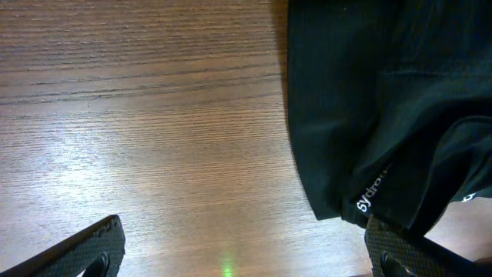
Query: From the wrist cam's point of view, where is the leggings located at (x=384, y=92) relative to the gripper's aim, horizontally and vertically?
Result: 8 centimetres right and 3 centimetres up
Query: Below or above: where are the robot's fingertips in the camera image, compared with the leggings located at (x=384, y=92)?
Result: below
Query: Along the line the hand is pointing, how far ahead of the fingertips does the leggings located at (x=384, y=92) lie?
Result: 6 centimetres
